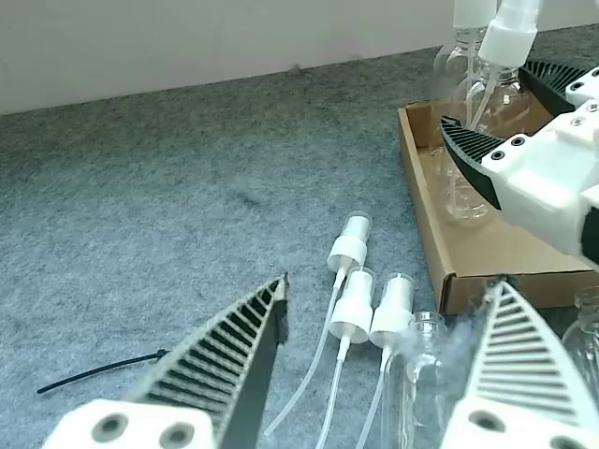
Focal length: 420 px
- sensor-to-spot at pixel (525, 272) distance: 20.8 cm
- the spot at pixel (223, 110) camera distance: 41.5 cm
- less depth (the spot at pixel (562, 139) vs the spot at pixel (138, 65)): The spot at pixel (562, 139)
- depth of the spot at pixel (217, 184): 34.8 cm
